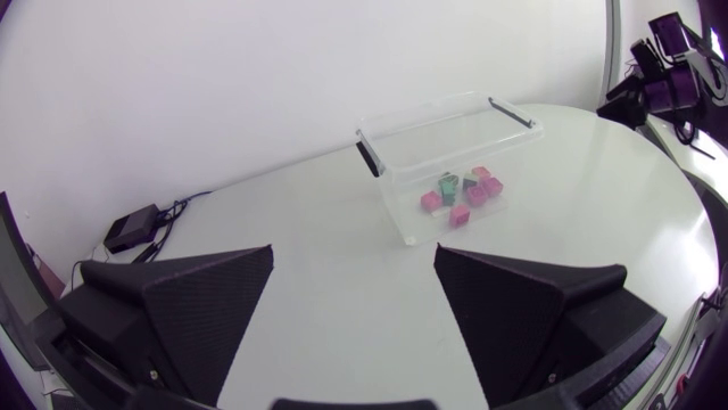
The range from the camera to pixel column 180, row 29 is 43.9cm.
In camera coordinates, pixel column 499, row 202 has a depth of 42.8cm.
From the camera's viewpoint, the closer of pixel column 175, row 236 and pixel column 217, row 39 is pixel column 217, row 39.
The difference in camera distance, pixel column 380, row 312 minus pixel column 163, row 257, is -17.1cm.
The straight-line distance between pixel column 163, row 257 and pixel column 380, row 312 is 55.6cm.
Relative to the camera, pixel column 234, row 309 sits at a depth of 7.1cm.
